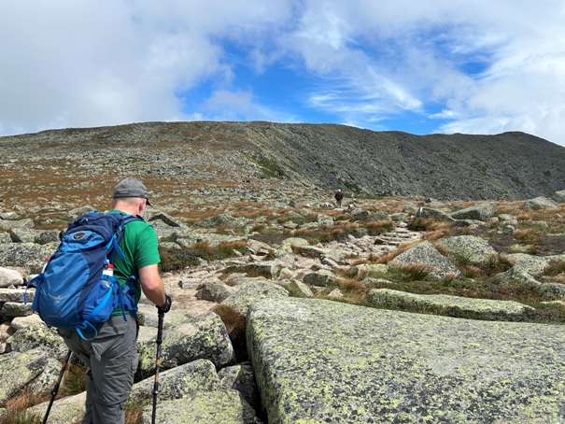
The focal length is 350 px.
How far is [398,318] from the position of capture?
598 cm

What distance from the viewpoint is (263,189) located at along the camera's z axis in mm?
56469

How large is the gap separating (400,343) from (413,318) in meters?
1.36

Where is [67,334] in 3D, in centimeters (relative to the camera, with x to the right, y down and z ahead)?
(-228, 130, 369)

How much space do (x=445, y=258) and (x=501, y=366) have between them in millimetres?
9621

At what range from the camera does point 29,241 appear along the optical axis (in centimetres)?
1577

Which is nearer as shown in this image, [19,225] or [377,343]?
[377,343]

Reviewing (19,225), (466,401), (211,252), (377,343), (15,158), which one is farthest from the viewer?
(15,158)

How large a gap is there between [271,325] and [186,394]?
1507 mm

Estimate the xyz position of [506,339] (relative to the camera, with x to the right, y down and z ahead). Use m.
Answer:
(3.21, 1.83, 4.98)

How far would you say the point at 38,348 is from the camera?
5.95 m

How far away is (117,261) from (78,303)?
1.87 feet

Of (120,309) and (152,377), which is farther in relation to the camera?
(152,377)

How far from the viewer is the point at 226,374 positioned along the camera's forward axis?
17.8 feet

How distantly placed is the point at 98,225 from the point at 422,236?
1881 centimetres

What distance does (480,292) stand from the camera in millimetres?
9438

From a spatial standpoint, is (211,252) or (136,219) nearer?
(136,219)

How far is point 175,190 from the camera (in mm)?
51781

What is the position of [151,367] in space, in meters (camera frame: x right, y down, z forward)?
(-2.06, 2.44, 5.46)

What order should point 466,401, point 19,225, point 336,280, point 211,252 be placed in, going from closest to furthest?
point 466,401, point 336,280, point 211,252, point 19,225

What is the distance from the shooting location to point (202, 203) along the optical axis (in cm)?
4356

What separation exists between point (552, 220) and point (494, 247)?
11.4 m

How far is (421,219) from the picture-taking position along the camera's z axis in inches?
1007
